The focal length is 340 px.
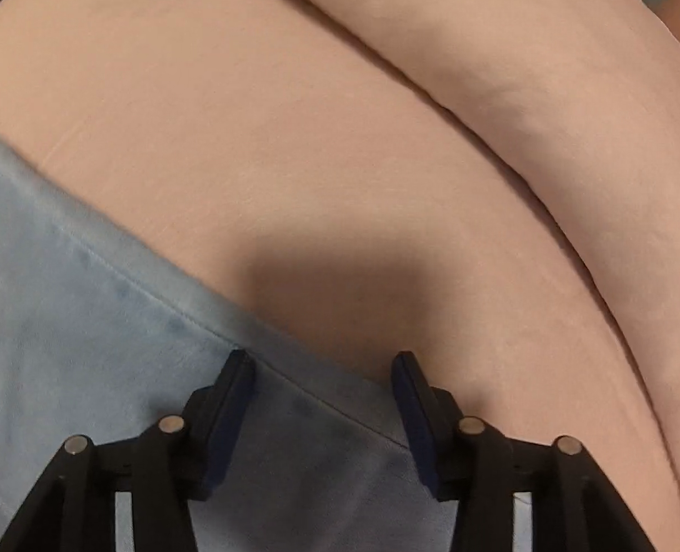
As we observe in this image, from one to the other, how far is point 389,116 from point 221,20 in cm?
11.4

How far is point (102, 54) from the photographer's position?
129 millimetres

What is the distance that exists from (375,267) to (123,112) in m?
0.14

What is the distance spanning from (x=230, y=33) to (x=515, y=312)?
201 mm

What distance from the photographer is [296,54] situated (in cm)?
14.7

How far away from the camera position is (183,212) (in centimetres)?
12.1

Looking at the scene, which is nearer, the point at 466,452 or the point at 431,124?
the point at 466,452

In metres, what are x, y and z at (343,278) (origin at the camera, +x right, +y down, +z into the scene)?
(0.001, 0.001, 0.128)

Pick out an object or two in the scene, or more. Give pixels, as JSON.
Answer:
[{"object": "rolled pink duvet", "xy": [521, 94]}]

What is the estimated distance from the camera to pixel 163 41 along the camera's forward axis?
136 mm

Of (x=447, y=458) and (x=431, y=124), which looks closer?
(x=447, y=458)

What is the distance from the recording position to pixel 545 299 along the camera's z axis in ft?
0.47

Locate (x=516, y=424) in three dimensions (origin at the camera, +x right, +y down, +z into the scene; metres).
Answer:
(0.080, 0.067, 0.129)

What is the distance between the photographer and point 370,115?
0.15 meters

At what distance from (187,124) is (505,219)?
152 mm

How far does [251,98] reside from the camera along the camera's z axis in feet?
0.45

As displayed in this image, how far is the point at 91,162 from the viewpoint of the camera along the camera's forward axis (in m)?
0.12

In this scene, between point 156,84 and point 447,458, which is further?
point 156,84
